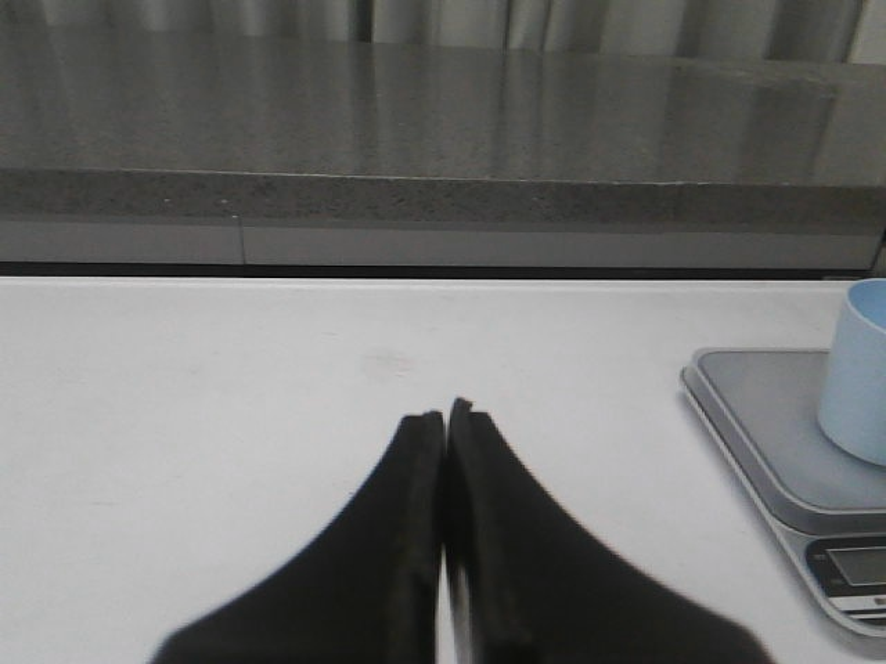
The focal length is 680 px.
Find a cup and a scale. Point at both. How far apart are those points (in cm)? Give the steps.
Cup: at (853, 394), depth ≈ 36.3 cm
Scale: at (820, 497), depth ≈ 35.2 cm
Gap in the image plane ≈ 5.6 cm
Depth gap = 36.3 − 35.2 = 1.1 cm
Total distance = √(gap in the image plane² + depth gap²) = √(5.6² + 1.1²) = 5.7 cm
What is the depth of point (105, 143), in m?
0.56
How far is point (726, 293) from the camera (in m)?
0.60
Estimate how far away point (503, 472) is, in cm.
9.0
